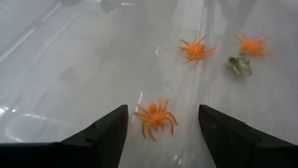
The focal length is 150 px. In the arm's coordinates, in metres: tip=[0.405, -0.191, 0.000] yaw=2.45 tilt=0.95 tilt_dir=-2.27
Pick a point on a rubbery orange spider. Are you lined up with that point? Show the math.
Rubbery orange spider: at (154, 115)
Where the gripper would land if lowered vertically: (164, 112)
Offset right in the picture ≈ -0.007 m
Offset up in the picture ≈ -0.003 m
Picture right, in the arm's axes = (cos(yaw), sin(yaw)) = (cos(2.45), sin(2.45)) = (-0.770, 0.638)
Picture up, in the arm's axes = (-sin(yaw), cos(yaw)) = (-0.638, -0.770)
Move = offset right × picture right + offset up × picture up = -0.007 × (-0.770, 0.638) + (-0.003) × (-0.638, -0.770) = (0.007, -0.002) m
New position = tip + move = (0.405, -0.191) + (0.007, -0.002) = (0.412, -0.193) m
Length of the move = √(0.007² + (-0.002)²) = 0.007 m
Lined up (within 0.02 m)? 0.007 < 0.02, so yes
